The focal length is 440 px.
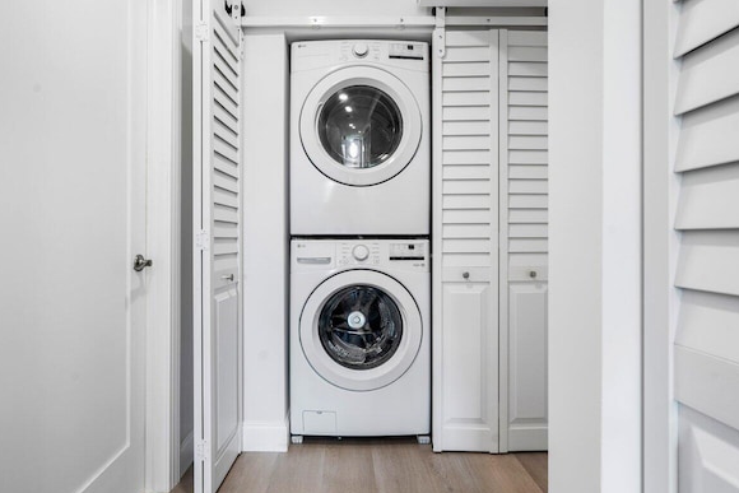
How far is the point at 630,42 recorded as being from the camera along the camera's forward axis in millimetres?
640

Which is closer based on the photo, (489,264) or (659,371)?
(659,371)

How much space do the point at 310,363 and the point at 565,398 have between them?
153cm

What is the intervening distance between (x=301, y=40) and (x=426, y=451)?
210cm

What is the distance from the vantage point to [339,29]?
2.11m

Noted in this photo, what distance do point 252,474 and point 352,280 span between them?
0.93 metres

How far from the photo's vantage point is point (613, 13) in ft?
2.10

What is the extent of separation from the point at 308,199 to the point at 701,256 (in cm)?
178

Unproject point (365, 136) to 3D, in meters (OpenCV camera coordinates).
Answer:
(-0.02, -0.55, 2.24)

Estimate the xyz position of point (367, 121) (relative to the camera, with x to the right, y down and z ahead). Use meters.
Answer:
(-0.01, -0.63, 2.23)

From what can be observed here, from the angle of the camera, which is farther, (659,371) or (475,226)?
(475,226)

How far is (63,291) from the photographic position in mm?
1265

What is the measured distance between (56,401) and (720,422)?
1.47 meters

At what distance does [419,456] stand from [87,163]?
177 centimetres

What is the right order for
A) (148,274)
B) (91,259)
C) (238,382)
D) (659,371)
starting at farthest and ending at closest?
(238,382) → (148,274) → (91,259) → (659,371)

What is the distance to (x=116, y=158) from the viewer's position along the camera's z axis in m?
1.54

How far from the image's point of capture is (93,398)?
1.42m

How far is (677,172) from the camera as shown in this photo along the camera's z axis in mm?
575

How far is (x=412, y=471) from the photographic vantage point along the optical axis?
1.92 m

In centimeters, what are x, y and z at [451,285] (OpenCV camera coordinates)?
(39, 19, 209)

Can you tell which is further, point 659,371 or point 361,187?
point 361,187

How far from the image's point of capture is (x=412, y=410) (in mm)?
2142

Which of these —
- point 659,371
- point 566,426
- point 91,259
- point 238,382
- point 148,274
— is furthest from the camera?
point 238,382
